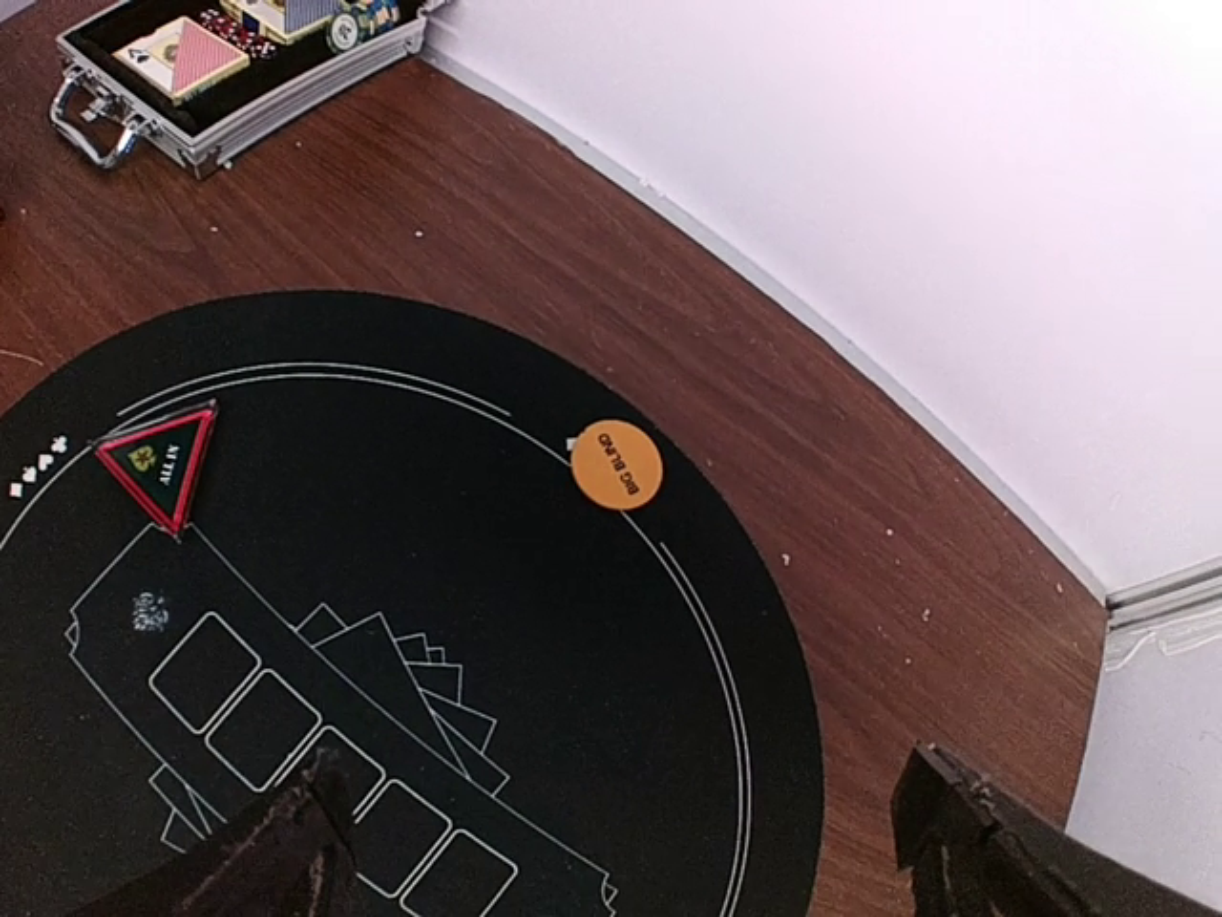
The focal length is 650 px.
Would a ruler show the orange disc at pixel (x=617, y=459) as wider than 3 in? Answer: no
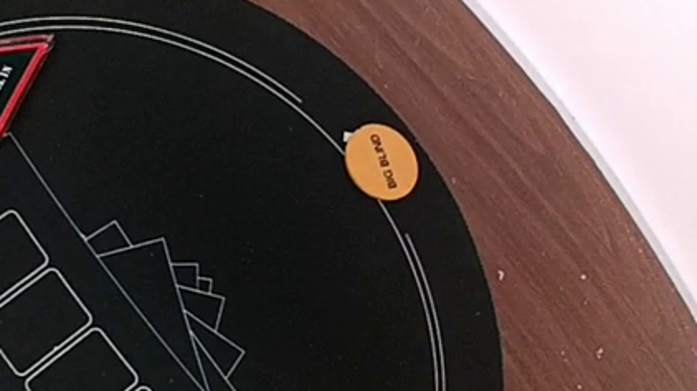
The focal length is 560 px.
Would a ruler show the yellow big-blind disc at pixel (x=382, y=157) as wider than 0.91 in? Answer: yes
